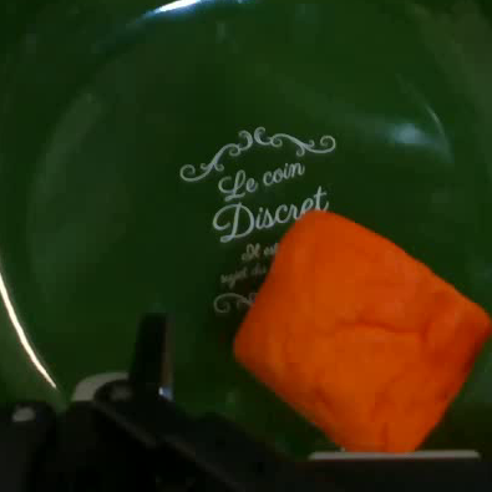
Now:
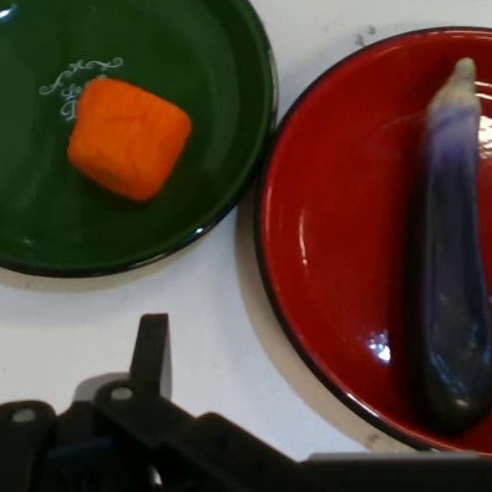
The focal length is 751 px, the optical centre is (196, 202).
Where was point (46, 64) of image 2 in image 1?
[201, 123]
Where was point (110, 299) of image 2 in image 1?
out of view
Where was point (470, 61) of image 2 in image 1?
out of view
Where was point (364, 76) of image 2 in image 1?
out of view
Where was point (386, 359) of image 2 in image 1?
out of view
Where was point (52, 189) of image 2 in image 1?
[177, 377]
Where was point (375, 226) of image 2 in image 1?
out of view
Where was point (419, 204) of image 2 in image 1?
out of view
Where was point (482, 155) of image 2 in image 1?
out of view
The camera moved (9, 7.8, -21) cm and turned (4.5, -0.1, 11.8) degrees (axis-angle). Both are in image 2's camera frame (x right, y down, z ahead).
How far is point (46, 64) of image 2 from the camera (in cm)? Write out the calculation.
Match in image 1: (201, 123)
Lens distortion: small
With the camera's turn undone = (201, 123) rotated by (-4.5, 0.1, -11.8) degrees = (192, 182)
Parallax in x = 192 - 46 = 146 px
Pixels from centre = 192 - 196 = -4 px
Depth = (focal length · move right - pixels from centre · move ahead) / parallax = (751 · 9 - (-4) · (-21)) / 146 = (6759 - 84) / 146 = 6675 / 146 = 45.7 cm
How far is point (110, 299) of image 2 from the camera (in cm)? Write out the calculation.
Match in image 1: out of view, so can't triangulate
Depth by eye ≈ 41.7 cm
